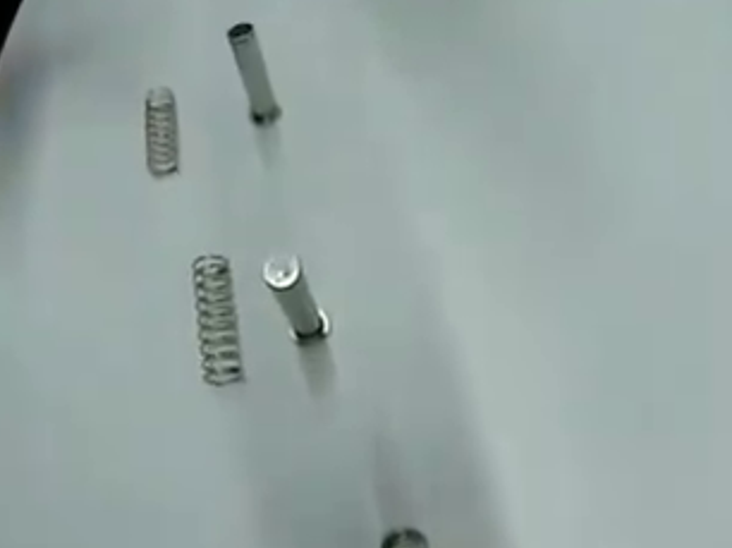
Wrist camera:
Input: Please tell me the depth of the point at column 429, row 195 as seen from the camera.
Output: 23 centimetres
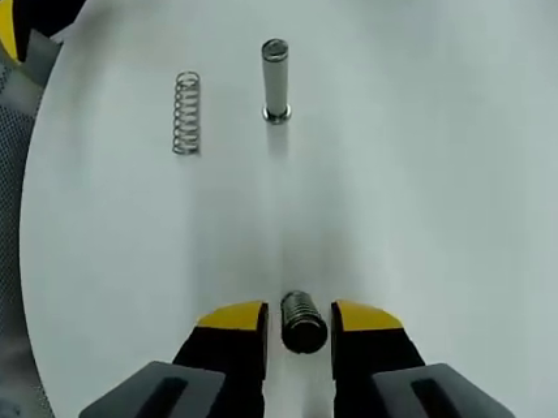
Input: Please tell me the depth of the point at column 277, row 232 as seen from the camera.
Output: 14 centimetres
